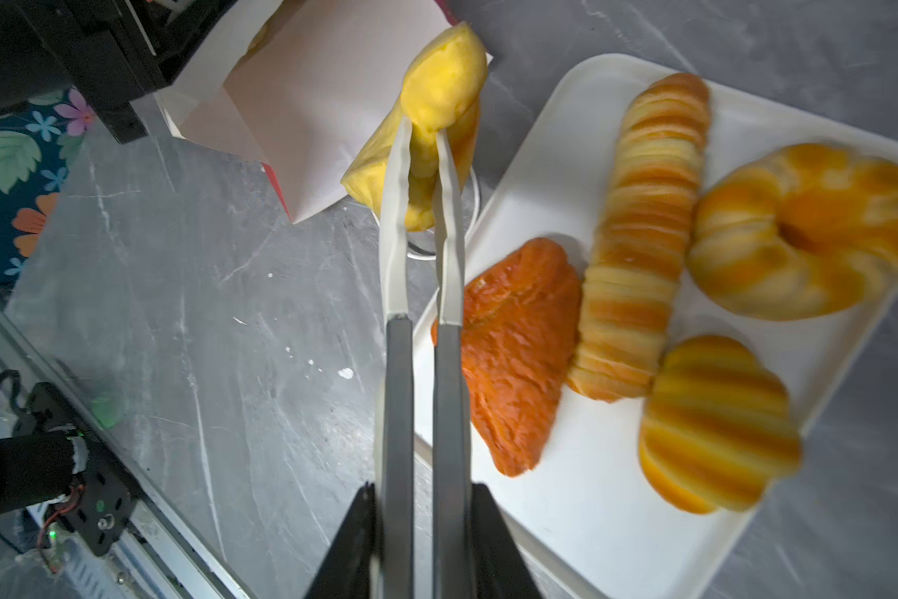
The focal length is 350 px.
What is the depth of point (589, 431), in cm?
23.4
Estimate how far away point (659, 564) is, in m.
0.21
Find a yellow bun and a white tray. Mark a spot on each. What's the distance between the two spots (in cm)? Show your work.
Yellow bun: at (795, 233), depth: about 18.7 cm
White tray: at (635, 555), depth: about 21.7 cm
Difference in the image plane: about 19.4 cm
Depth difference = 21.7 - 18.7 = 3.0 cm
Straight-line distance = sqrt(difference in the image plane^2 + depth difference^2) = sqrt(19.4^2 + 3.0^2) = 19.6 cm
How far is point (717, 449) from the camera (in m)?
0.17
